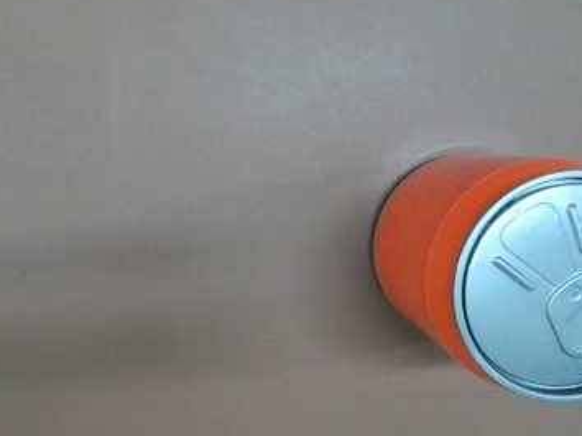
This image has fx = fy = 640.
**Question:** Camera-to-spot at x=367, y=344 range?
**Answer:** 663 mm

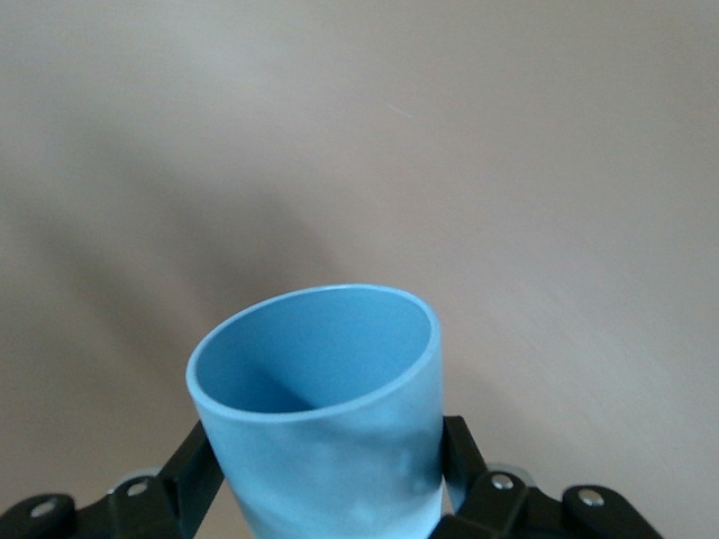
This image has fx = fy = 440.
**Question:** Camera-to-spot at x=238, y=49 range?
**Answer:** 325 mm

